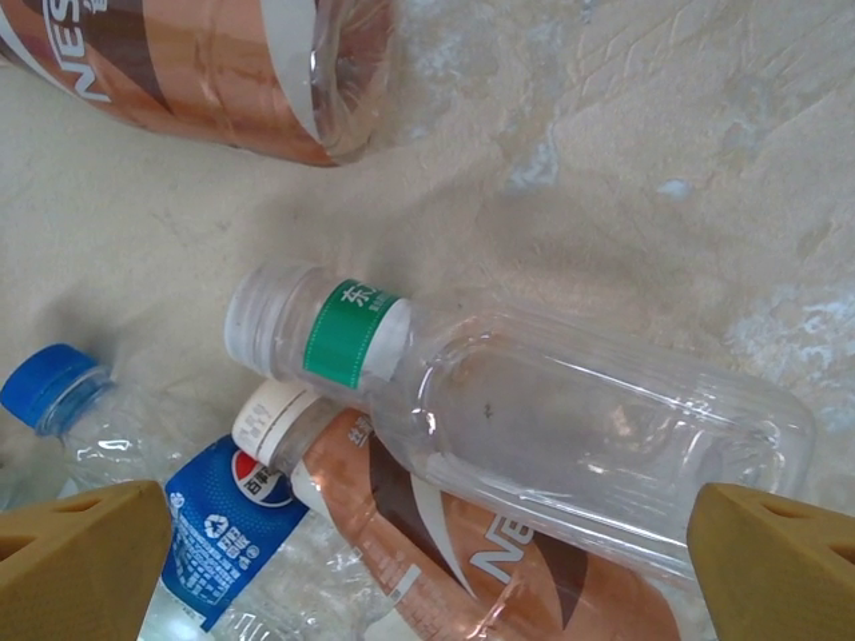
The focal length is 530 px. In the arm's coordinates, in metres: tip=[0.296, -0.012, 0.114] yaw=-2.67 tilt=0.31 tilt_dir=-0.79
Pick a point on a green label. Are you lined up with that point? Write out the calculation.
Green label: pixel (352, 314)
Going straight down, the gripper lands at: (446, 414)
Error right in the image: about -0.029 m
Error up in the image: about 0.024 m
Image right, in the arm's axes = (cos(yaw), sin(yaw)) = (cos(-2.67), sin(-2.67)) = (-0.891, -0.454)
Image up, in the arm's axes = (-sin(yaw), cos(yaw)) = (0.454, -0.891)
Move = error right * image right + error up * image up = -0.029 * (-0.891, -0.454) + 0.024 * (0.454, -0.891) = (0.037, -0.008) m
Goal = tip + move = (0.296, -0.012) + (0.037, -0.008) = (0.333, -0.020) m
Length of the move = sqrt(0.037^2 + (-0.008)^2) = 0.038 m
Lined up (within 0.02 m)? 0.038 >= 0.02, so no
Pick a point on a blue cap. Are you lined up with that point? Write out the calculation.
Blue cap: pixel (51, 370)
Going straight down, the gripper lands at: (446, 414)
Error right in the image: about -0.144 m
Error up in the image: about 0.000 m
Image right, in the arm's axes = (cos(yaw), sin(yaw)) = (cos(-2.67), sin(-2.67)) = (-0.891, -0.454)
Image up, in the arm's axes = (-sin(yaw), cos(yaw)) = (0.454, -0.891)
Move = error right * image right + error up * image up = -0.144 * (-0.891, -0.454) + 0.000 * (0.454, -0.891) = (0.128, 0.065) m
Goal = tip + move = (0.296, -0.012) + (0.128, 0.065) = (0.424, 0.053) m
Length of the move = sqrt(0.128^2 + 0.065^2) = 0.144 m
Lined up (within 0.02 m)? 0.144 >= 0.02, so no
